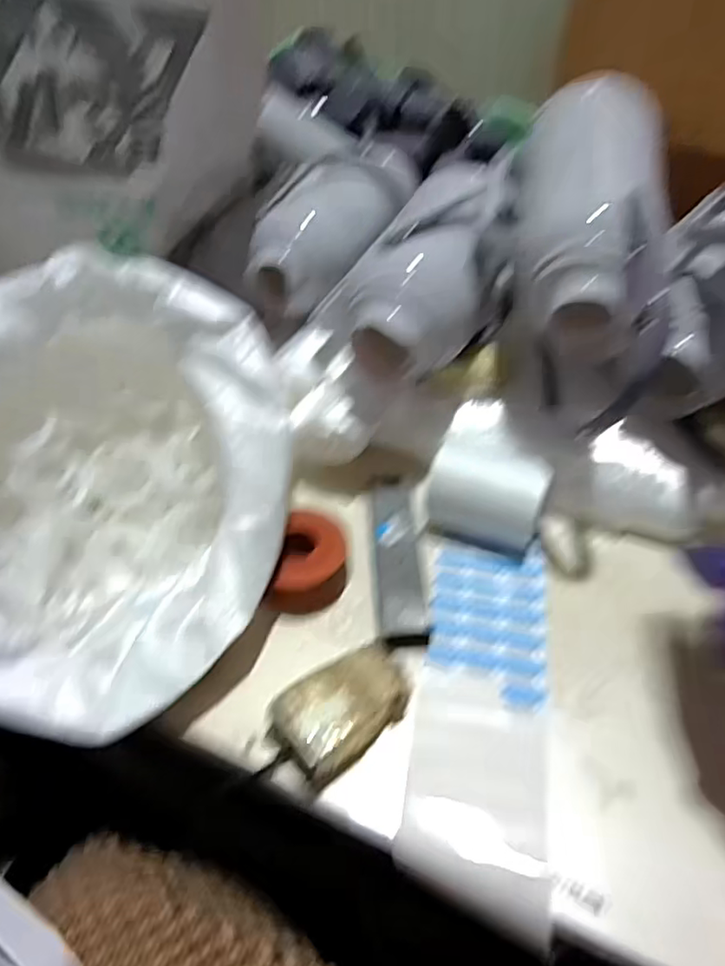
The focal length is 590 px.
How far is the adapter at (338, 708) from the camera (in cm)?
48.1
